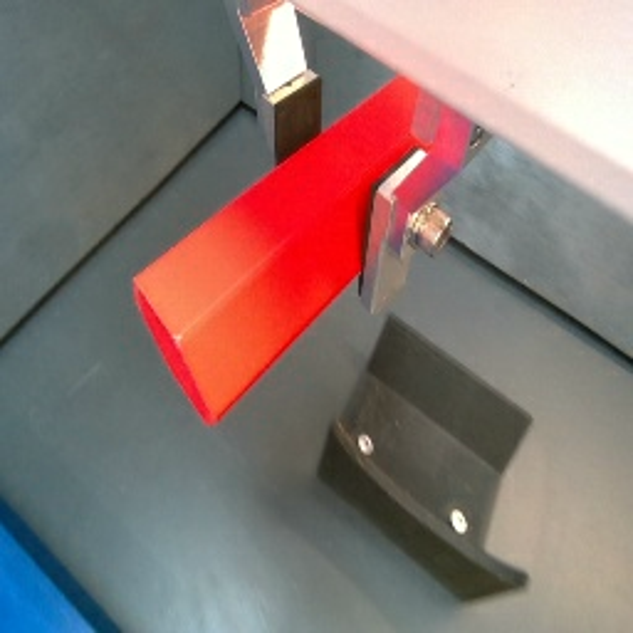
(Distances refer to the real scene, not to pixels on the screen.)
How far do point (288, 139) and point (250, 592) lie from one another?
8.47 inches

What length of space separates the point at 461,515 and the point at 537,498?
71 mm

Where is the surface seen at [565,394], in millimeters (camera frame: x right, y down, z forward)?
(222, 49, 332)

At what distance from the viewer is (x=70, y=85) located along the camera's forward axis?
0.328 metres

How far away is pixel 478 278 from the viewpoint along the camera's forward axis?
37.8 centimetres

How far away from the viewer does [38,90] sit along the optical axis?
0.314 metres

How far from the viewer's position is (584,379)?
340mm

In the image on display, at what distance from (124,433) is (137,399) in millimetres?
22

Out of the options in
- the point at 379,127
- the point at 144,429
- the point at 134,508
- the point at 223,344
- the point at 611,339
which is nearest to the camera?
the point at 223,344

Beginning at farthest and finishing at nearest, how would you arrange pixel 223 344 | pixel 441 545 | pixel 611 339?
pixel 611 339 → pixel 441 545 → pixel 223 344

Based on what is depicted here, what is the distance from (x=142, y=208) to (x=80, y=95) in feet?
0.284

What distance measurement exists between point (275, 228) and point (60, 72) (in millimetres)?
316

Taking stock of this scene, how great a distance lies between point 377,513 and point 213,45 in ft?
1.283

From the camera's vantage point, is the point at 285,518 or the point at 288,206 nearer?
the point at 288,206

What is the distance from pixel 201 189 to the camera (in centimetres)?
39.7

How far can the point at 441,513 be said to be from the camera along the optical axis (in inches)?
10.84

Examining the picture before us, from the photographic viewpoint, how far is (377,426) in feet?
0.980

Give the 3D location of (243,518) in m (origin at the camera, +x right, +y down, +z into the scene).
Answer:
(-0.046, 0.104, 0.270)

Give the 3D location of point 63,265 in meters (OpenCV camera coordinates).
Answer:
(-0.211, -0.035, 0.330)

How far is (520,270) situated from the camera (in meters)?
0.369

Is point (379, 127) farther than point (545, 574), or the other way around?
point (545, 574)

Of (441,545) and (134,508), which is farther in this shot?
(134,508)

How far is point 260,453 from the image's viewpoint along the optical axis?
0.951ft
